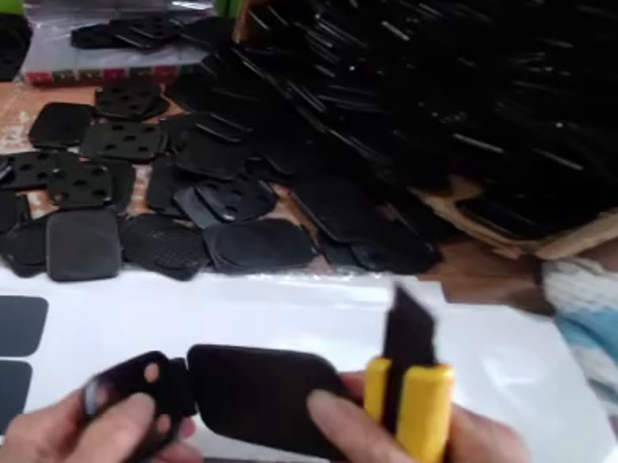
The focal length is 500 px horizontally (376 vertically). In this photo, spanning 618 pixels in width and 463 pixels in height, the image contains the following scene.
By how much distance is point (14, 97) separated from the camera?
18.78 inches

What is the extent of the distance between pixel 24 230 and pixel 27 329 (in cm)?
10.8

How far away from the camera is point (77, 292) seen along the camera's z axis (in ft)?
1.16

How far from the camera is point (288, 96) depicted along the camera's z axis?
18.70 inches

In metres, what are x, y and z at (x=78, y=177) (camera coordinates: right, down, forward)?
(-0.200, -0.060, 0.404)

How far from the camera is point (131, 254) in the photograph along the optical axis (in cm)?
37.9

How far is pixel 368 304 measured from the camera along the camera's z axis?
40.4 cm

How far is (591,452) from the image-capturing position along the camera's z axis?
0.39 meters

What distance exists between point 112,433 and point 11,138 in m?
0.38

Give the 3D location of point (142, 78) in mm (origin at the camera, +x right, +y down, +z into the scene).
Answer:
(-183, -233, 525)

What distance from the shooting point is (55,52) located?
48.9 cm

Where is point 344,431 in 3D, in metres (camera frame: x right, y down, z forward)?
(0.009, 0.102, 0.230)

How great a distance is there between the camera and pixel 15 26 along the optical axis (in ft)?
1.66

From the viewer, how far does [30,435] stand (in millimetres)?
210
